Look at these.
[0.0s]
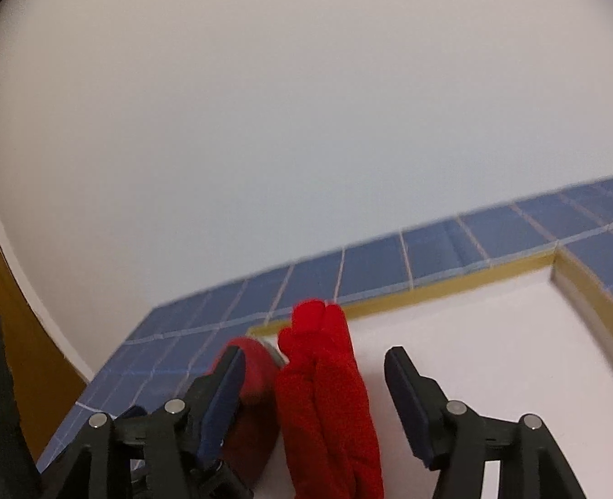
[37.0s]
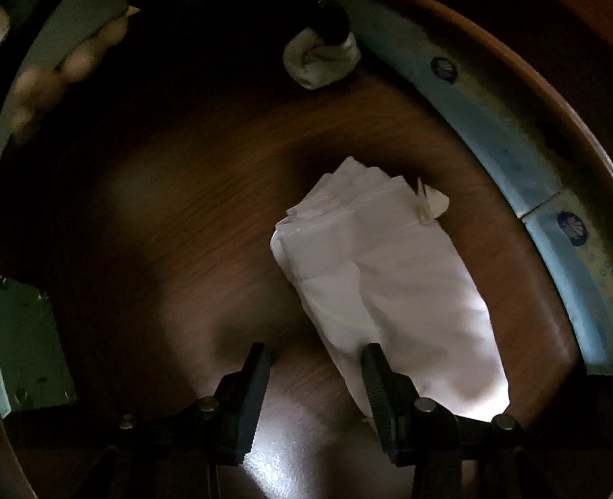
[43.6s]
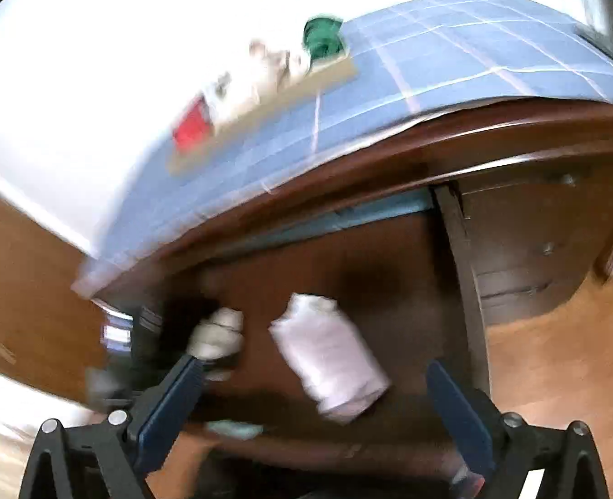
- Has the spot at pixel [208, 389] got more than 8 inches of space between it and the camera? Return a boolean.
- True
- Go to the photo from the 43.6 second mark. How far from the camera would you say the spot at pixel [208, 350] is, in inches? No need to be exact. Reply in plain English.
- Around 15 inches.
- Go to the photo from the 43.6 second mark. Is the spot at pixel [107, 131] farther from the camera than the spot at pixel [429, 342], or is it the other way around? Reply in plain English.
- The spot at pixel [107, 131], I'd say.
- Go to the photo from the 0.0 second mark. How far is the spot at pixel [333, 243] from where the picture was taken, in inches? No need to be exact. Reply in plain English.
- 17 inches, roughly.
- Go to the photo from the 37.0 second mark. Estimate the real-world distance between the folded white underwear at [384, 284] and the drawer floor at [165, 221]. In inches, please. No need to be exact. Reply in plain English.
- The distance is about 5 inches.
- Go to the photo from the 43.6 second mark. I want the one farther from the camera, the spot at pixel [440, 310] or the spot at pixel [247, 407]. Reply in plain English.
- The spot at pixel [247, 407], I'd say.
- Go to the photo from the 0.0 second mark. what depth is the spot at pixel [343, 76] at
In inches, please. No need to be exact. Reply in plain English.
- 12 inches, roughly.
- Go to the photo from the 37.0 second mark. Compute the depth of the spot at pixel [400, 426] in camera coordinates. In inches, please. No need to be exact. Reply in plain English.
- Roughly 3 inches.
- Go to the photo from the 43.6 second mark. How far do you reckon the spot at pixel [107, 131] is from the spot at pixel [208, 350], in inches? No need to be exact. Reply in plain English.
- Looks like 25 inches.
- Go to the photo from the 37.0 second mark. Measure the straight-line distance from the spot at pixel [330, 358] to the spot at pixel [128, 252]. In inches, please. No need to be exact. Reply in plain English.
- Around 6 inches, point to point.
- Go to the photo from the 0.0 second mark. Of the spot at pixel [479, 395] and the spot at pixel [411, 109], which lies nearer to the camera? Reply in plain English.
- The spot at pixel [479, 395] is closest.
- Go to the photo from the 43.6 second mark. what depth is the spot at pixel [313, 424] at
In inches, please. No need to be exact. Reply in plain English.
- 11 inches from the camera.
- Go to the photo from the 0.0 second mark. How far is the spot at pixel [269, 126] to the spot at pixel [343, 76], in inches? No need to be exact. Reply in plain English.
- About 5 inches apart.
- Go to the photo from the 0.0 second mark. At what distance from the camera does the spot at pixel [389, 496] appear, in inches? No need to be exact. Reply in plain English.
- 4 inches, roughly.
